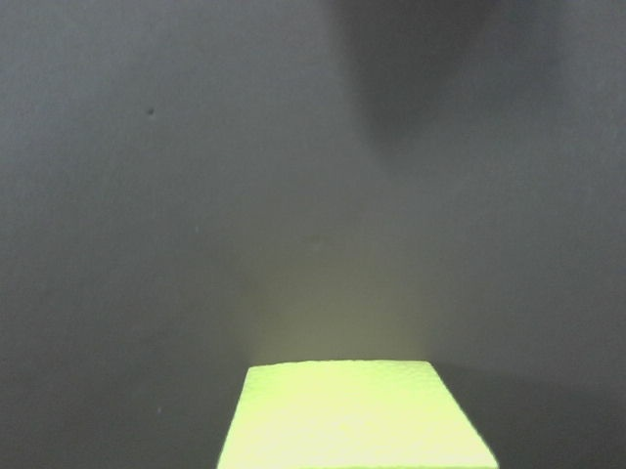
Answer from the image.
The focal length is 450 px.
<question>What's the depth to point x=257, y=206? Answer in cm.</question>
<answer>14.6 cm</answer>
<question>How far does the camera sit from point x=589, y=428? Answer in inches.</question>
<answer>6.2 in</answer>
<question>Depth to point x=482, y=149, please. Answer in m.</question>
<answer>0.145 m</answer>
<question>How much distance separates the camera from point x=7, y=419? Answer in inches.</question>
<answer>6.1 in</answer>
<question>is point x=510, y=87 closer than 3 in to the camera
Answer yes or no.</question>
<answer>No</answer>
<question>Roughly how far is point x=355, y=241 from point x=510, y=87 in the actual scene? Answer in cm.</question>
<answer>6.8 cm</answer>
